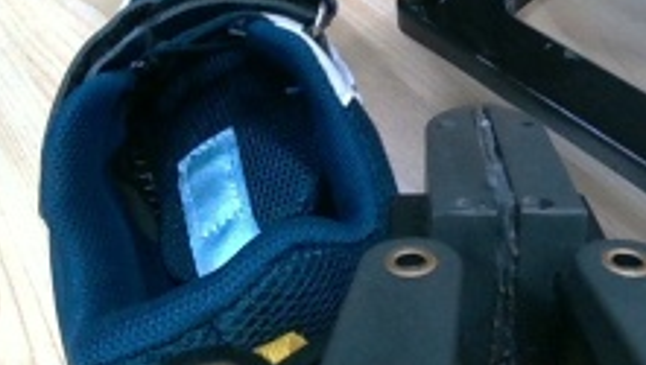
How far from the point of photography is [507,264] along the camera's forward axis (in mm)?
76

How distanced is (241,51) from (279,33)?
0.64 inches

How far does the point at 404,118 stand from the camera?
0.794 ft

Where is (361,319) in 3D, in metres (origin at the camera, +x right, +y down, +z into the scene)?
(0.004, 0.014, 0.065)

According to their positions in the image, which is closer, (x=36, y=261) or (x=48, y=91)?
(x=36, y=261)

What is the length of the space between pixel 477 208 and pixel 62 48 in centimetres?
27.2

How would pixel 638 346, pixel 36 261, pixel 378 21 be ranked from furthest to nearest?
pixel 378 21
pixel 36 261
pixel 638 346

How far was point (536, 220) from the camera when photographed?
0.240 ft

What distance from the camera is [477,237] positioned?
0.248 ft

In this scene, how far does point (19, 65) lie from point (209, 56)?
0.172 m

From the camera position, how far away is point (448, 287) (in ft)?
0.218

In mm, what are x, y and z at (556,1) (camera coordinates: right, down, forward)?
(102, -79, 260)

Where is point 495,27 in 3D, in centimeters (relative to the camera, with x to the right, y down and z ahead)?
(6.9, -6.2, 24.3)

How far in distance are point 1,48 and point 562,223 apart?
0.301 metres

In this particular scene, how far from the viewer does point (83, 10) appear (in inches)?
12.43

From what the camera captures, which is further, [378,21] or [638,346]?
[378,21]

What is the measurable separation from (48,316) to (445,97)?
0.513ft

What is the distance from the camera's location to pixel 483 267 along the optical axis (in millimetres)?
76

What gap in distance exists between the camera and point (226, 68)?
16.9cm

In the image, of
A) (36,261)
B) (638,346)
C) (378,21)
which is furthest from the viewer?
(378,21)

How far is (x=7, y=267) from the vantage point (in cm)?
24.1
